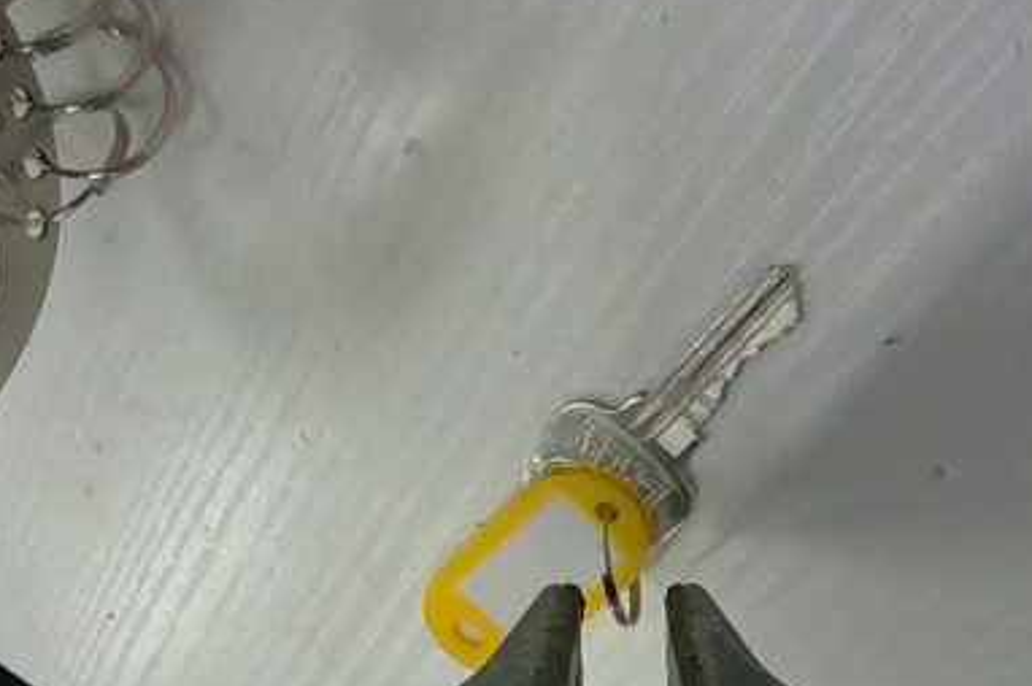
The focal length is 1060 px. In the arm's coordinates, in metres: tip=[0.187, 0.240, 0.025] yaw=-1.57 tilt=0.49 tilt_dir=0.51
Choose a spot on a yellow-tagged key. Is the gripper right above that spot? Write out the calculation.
Yellow-tagged key: pixel (633, 433)
Going straight down, the gripper lands at: (647, 555)
Offset right in the image ≈ -0.003 m
Offset up in the image ≈ 0.019 m
Image right, in the arm's axes = (cos(yaw), sin(yaw)) = (cos(-1.57), sin(-1.57)) = (0.001, -1.000)
Image up, in the arm's axes = (-sin(yaw), cos(yaw)) = (1.000, 0.001)
Move = offset right × image right + offset up × image up = -0.003 × (0.001, -1.000) + 0.019 × (1.000, 0.001) = (0.019, 0.003) m
Goal = tip + move = (0.187, 0.240) + (0.019, 0.003) = (0.206, 0.243) m
Length of the move = √(0.019² + 0.003²) = 0.019 m
Lined up (within 0.02 m)? 0.019 < 0.02, so yes
